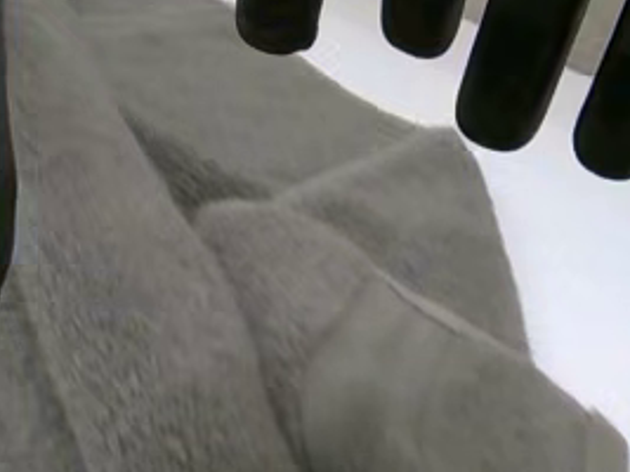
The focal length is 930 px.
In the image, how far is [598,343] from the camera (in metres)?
0.385

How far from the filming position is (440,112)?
593 mm

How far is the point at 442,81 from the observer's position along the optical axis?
0.650 metres

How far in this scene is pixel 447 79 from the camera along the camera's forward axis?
0.659 m

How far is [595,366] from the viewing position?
0.367m

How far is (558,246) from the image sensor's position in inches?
18.02
